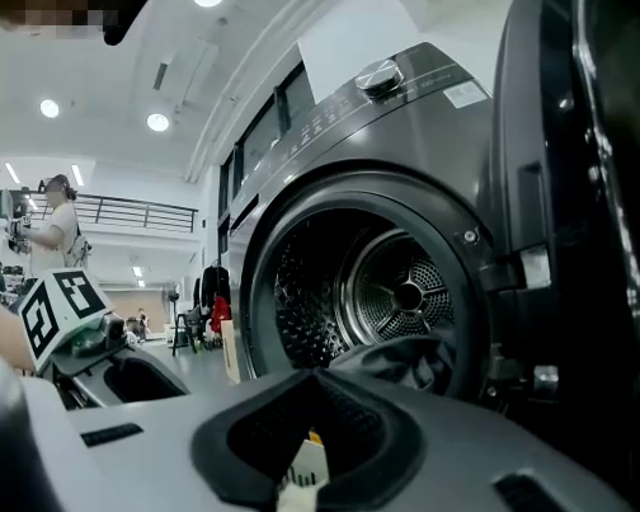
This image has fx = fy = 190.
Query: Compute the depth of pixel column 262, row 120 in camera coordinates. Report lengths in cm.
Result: Pixel column 262, row 120 sits about 346.0 cm away.
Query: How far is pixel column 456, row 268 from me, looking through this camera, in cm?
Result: Maybe 15.8 cm.
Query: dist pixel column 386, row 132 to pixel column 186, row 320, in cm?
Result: Somewhere around 346.5 cm.
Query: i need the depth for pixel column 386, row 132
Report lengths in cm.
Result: Pixel column 386, row 132 sits about 20.3 cm away.
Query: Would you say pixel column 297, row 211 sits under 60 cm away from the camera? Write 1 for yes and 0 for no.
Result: 1
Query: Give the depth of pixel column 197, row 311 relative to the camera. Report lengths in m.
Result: Around 2.745 m.
